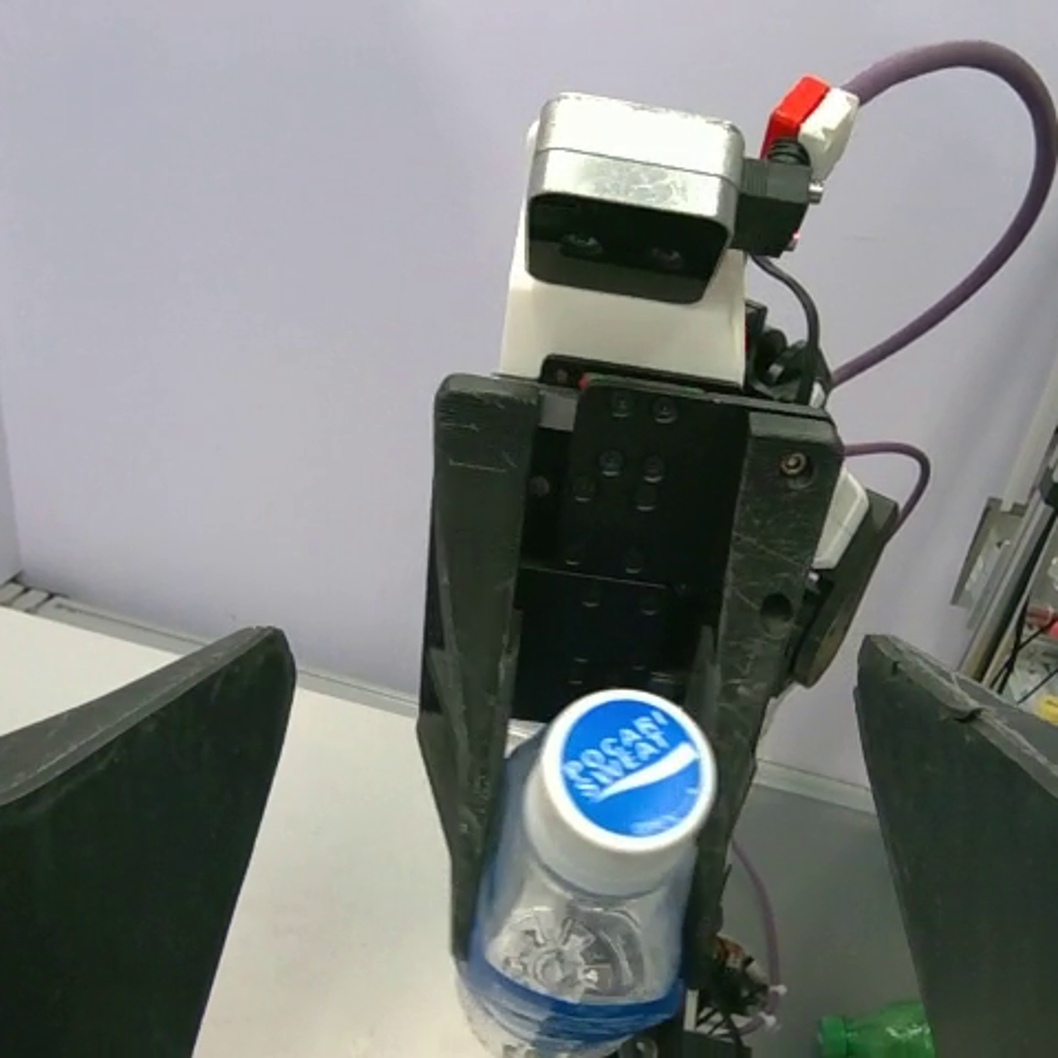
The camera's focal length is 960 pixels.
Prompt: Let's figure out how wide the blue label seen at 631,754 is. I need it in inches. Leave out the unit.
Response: 1.0

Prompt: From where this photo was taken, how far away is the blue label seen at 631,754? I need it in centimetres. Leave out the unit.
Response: 16.3

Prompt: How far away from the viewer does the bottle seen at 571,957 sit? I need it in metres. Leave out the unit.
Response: 0.176

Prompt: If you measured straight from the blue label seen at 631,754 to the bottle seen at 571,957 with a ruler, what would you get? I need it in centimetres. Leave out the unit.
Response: 4.4

